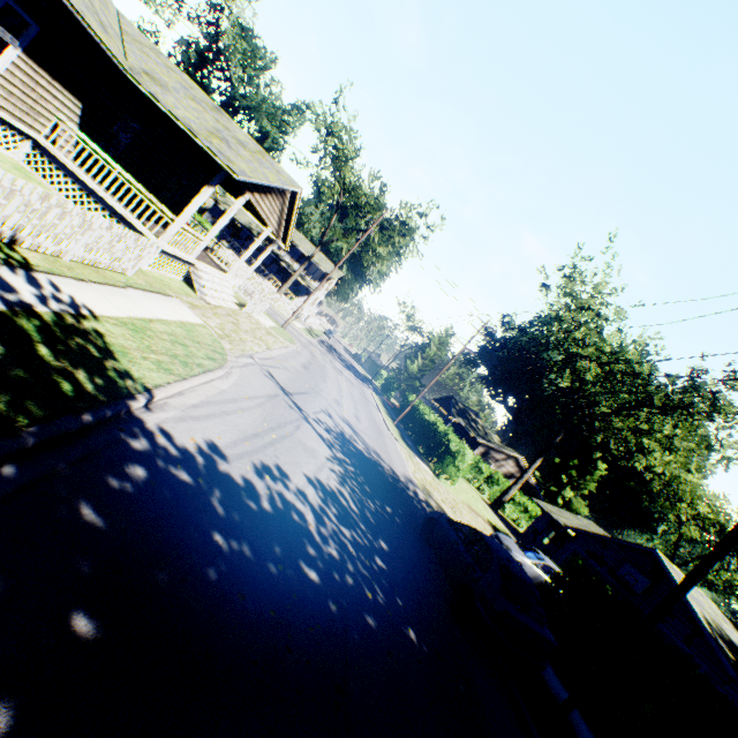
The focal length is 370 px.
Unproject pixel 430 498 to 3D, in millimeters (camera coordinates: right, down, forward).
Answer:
(2871, 6037, 17172)

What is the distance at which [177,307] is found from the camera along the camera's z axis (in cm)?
1157

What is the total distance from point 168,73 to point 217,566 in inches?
735

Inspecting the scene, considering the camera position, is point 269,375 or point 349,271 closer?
point 269,375

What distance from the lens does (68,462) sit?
402 cm

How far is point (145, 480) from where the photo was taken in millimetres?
4656

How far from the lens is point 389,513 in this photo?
1088 centimetres

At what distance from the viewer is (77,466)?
160 inches

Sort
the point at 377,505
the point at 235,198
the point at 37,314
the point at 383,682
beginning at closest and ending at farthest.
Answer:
1. the point at 383,682
2. the point at 37,314
3. the point at 377,505
4. the point at 235,198

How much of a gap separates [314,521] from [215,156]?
37.9 ft

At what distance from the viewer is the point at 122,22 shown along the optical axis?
601 inches

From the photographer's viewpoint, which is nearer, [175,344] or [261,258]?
[175,344]

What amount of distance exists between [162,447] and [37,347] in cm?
209

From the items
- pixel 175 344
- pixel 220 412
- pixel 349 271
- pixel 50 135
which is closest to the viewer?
pixel 220 412

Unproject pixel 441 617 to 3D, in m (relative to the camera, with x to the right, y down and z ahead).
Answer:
(1.52, 5.25, 7.79)

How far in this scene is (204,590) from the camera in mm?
3959

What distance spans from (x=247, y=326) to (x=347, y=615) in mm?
14795

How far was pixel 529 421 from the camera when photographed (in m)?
72.7

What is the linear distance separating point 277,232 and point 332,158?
29449mm

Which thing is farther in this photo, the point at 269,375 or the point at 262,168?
the point at 262,168

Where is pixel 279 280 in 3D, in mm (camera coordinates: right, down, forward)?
(-13911, -13731, 57438)

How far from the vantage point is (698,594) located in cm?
1938

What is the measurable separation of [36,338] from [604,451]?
73.4 meters
